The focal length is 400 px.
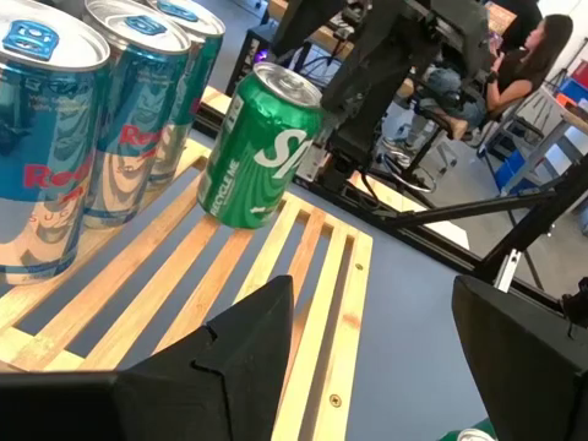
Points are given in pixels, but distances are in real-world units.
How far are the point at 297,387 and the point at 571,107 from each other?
4165mm

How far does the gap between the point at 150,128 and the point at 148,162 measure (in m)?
0.034

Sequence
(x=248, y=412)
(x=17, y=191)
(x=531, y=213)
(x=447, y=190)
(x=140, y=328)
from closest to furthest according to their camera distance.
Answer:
(x=248, y=412), (x=17, y=191), (x=140, y=328), (x=531, y=213), (x=447, y=190)

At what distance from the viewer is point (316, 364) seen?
0.990 ft

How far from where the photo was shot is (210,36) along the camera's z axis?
0.245 m

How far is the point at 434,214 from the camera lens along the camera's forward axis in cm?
75.1

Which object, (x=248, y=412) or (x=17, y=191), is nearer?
(x=248, y=412)

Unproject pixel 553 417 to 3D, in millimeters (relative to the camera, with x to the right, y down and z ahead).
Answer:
(43, 33, 61)

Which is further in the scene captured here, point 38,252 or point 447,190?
point 447,190

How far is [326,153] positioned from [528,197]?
397 mm

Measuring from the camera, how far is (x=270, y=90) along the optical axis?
0.261 m

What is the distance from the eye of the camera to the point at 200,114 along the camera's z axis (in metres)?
0.796

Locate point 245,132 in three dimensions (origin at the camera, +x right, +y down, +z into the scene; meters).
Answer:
(-0.031, -0.059, 0.271)

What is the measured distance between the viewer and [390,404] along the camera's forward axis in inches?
19.25

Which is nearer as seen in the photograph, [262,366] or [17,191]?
[262,366]

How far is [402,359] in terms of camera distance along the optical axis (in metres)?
0.555

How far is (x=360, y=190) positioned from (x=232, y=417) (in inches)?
30.59

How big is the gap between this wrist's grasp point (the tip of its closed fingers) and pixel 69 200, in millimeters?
168

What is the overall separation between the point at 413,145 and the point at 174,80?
355.7 cm

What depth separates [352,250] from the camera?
39.7 centimetres

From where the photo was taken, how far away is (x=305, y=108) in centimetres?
26.9

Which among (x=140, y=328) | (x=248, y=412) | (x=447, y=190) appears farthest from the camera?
(x=447, y=190)

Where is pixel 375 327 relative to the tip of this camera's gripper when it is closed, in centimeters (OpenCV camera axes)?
(10.1, 14.0, 47.5)

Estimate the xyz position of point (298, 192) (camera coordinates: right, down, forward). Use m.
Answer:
(0.010, -0.052, 0.755)

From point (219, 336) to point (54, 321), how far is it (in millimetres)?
203

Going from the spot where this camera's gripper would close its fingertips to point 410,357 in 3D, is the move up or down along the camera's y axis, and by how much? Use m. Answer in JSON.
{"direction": "down", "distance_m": 0.182}

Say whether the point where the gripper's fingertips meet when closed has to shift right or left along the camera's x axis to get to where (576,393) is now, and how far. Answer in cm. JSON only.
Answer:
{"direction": "right", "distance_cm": 2.1}
